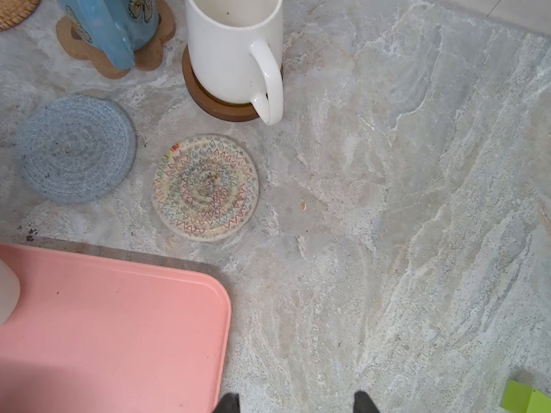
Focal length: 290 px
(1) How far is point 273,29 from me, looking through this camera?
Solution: roughly 268 mm
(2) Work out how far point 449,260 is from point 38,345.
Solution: roughly 416 mm
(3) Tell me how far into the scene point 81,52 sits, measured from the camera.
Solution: roughly 336 mm
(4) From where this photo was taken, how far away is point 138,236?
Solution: roughly 293 mm
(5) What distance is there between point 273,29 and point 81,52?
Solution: roughly 211 mm
